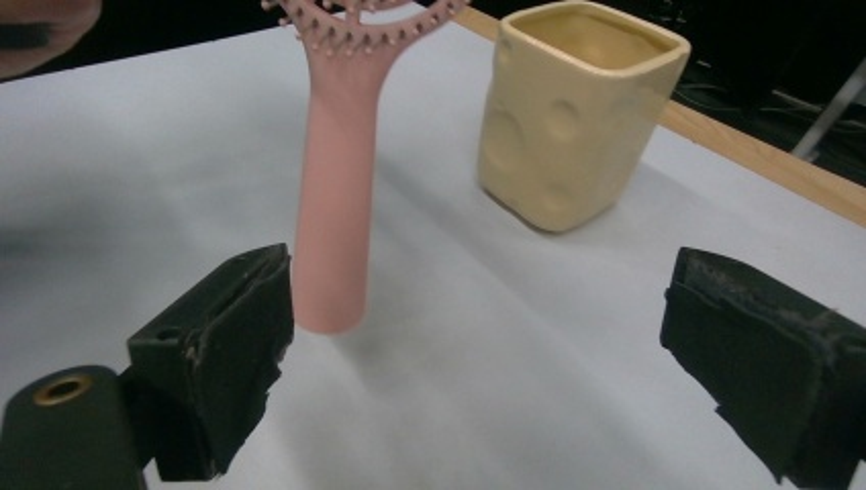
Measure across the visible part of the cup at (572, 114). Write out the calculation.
Real span ≈ 10.0 cm
Edges: (493, 77), (644, 148)
Span in the image = √((644 - 493)² + (148 - 77)²) = 167 px
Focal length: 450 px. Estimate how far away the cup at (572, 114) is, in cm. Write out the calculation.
Distance from the camera = focal length × real span / span in the image = 450 × 10.0 / 167 = 26.9 cm
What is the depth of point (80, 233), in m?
0.264
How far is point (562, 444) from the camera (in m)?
0.195
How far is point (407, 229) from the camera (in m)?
0.281
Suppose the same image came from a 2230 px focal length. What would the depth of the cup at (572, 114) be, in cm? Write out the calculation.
Distance from the camera = focal length × real span / span in the image = 2230 × 10.0 / 167 = 133.5 cm
